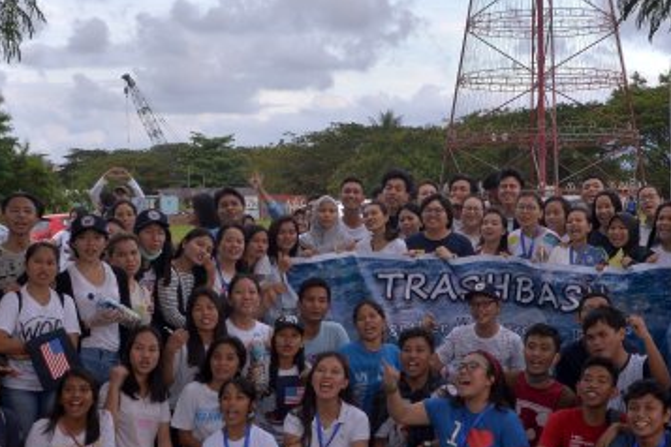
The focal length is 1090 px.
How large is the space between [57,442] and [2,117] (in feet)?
108

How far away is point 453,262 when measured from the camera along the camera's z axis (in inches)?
302

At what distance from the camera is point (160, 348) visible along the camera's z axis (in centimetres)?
639

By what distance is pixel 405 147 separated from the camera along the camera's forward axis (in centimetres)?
6303

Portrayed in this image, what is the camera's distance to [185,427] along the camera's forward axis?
6357mm

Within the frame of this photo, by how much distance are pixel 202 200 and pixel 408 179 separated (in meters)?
1.86

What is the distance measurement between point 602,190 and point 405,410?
3.49m

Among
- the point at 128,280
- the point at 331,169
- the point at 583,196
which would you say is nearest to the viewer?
the point at 128,280

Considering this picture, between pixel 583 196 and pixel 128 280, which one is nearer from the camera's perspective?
pixel 128 280

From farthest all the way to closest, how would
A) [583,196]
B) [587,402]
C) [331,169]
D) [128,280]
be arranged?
[331,169] → [583,196] → [128,280] → [587,402]

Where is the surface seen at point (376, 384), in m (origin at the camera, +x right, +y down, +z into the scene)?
(0.25, 0.98, 6.63)

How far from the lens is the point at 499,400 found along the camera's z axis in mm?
5829

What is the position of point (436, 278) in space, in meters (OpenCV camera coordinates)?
(0.72, 0.39, 7.74)

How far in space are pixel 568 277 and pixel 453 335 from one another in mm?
1068

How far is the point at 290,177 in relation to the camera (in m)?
76.0

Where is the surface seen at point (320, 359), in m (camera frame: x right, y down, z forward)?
(-0.08, 0.76, 6.13)

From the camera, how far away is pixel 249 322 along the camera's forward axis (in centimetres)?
677

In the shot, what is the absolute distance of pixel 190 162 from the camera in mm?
77509

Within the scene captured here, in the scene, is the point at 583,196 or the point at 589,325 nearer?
the point at 589,325

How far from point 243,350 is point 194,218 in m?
2.49

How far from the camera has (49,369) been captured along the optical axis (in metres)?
6.11

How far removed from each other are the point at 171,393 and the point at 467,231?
115 inches

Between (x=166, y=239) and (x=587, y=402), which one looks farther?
(x=166, y=239)
